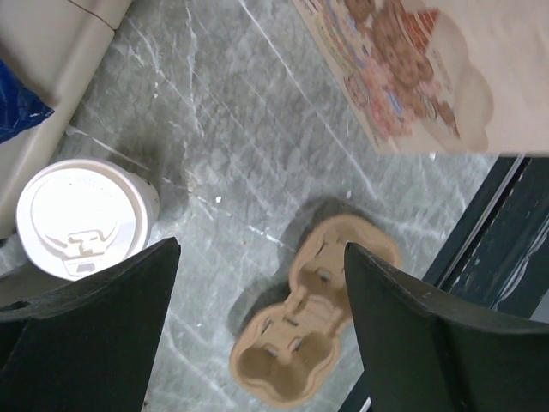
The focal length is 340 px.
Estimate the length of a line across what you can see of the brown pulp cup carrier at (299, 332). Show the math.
Actual size ≈ 21.2 cm
Edges: (257, 396), (371, 225)
Apparent size = √((371 - 257)² + (396 - 225)²) = 206 px
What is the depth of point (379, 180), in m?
0.38
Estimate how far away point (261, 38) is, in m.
0.34
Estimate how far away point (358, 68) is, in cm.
28.6
